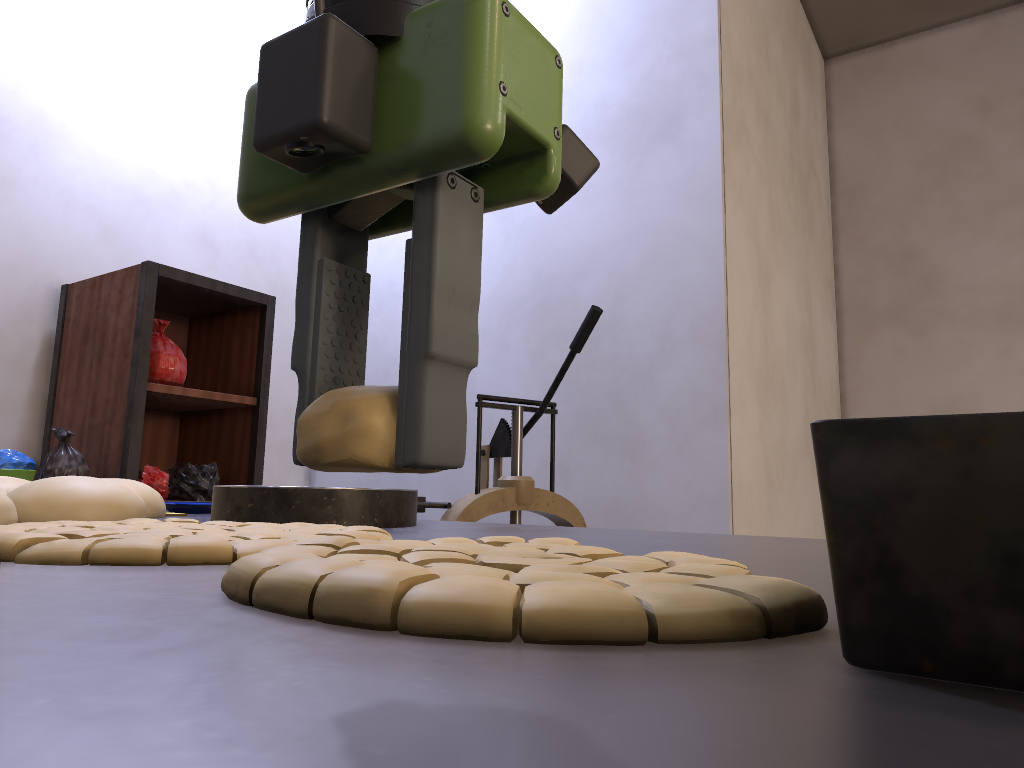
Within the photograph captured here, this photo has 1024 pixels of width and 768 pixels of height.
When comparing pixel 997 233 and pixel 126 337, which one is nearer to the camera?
pixel 126 337

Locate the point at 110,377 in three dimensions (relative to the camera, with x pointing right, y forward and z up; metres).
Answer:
(-0.942, 1.698, 0.015)

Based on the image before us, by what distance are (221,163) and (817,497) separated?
2.327m

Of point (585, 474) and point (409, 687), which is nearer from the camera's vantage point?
point (409, 687)

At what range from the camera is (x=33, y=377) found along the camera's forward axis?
1.851m

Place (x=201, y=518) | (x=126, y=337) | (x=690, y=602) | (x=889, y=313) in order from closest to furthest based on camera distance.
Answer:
(x=690, y=602) < (x=201, y=518) < (x=126, y=337) < (x=889, y=313)

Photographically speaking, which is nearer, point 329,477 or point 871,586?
point 871,586

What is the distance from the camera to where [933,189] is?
9.809ft

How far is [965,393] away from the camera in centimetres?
282.8

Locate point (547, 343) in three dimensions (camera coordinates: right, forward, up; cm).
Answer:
(10.3, 209.3, 11.7)

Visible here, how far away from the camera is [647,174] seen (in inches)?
78.27

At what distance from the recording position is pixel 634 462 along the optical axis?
1.893m

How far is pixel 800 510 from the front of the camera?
233.2cm

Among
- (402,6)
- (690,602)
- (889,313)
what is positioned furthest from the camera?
(889,313)

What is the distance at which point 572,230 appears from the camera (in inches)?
82.64

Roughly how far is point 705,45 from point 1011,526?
6.609 ft

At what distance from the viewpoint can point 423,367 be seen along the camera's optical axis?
0.212 metres

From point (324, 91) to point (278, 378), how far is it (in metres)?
2.407

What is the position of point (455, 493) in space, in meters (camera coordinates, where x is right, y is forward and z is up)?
(-0.172, 2.203, -0.334)

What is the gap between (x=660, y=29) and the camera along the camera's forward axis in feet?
6.655

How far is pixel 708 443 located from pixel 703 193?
25.69 inches

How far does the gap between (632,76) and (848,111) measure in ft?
5.497

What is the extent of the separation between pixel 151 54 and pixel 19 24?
0.361 m
